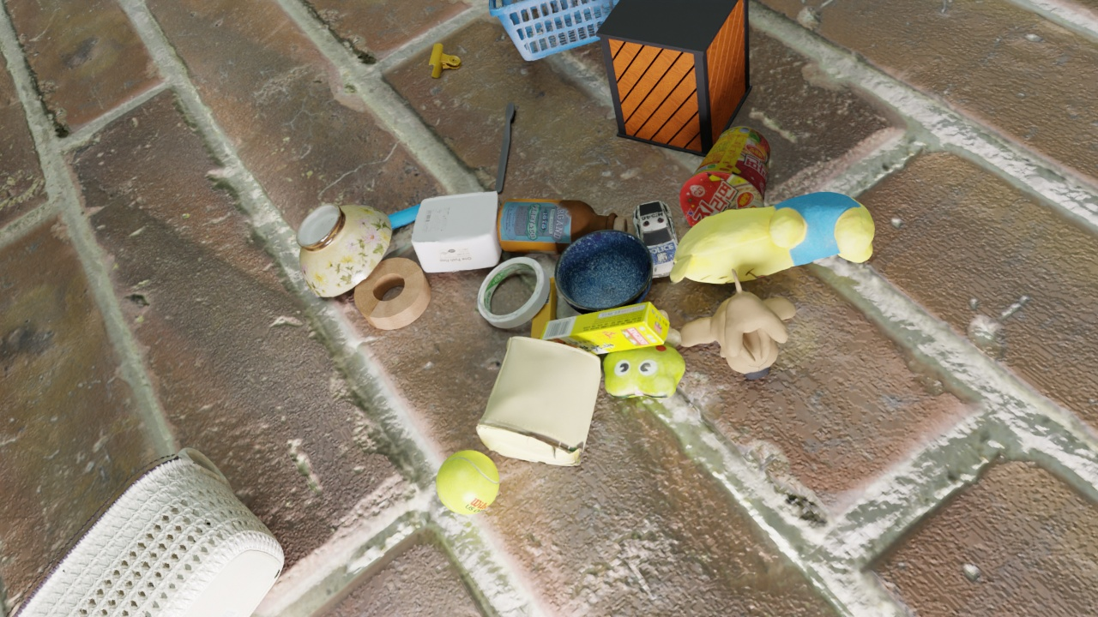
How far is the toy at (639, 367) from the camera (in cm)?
86.5
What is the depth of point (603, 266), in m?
0.89
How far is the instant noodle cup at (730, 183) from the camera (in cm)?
94.7
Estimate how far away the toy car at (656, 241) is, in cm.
95.1
